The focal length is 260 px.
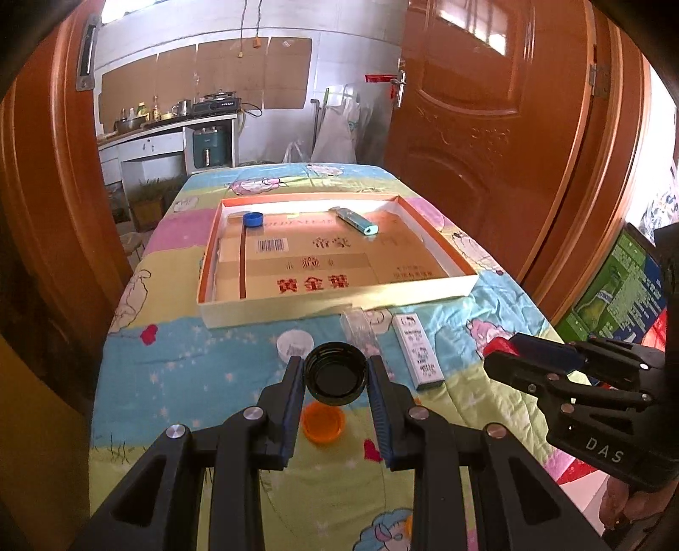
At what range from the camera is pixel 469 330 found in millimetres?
256

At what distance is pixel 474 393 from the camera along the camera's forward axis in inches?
7.79

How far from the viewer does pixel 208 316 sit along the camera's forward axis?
0.211 meters

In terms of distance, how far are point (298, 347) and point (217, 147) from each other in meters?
1.766

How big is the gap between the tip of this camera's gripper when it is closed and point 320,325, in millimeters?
112

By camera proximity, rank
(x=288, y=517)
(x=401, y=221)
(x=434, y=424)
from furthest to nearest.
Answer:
(x=401, y=221)
(x=288, y=517)
(x=434, y=424)

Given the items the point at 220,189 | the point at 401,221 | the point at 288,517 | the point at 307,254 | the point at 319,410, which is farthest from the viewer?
the point at 220,189

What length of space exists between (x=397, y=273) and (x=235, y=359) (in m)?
0.208

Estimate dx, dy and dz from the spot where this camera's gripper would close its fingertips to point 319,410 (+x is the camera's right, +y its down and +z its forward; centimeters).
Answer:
(-1.3, 4.6, 4.2)

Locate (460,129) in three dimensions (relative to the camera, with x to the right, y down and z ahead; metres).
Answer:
(0.392, -0.530, 0.636)

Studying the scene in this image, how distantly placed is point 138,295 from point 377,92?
211.5 cm

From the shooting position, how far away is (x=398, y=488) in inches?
5.55

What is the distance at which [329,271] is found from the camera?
0.969ft

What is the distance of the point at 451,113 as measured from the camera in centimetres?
64.2

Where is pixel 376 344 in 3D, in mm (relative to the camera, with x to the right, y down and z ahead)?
(32, 40, 210)

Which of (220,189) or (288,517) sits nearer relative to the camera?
(288,517)

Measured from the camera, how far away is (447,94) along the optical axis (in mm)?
625

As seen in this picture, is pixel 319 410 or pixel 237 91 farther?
pixel 237 91

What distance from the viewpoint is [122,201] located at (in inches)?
51.63

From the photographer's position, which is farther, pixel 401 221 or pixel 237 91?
pixel 237 91

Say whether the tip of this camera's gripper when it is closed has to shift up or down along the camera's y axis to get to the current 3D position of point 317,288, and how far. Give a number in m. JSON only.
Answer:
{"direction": "up", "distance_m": 0.044}

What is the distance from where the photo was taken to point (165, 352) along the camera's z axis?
19.4 cm

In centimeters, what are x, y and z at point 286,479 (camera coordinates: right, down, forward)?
(-3.4, 12.2, 14.0)

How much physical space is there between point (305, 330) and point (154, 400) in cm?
15.0

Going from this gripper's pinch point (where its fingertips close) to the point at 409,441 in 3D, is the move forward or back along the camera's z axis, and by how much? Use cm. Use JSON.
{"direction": "back", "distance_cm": 6.5}

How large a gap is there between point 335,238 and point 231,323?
7.14 inches

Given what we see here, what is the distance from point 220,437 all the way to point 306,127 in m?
2.238
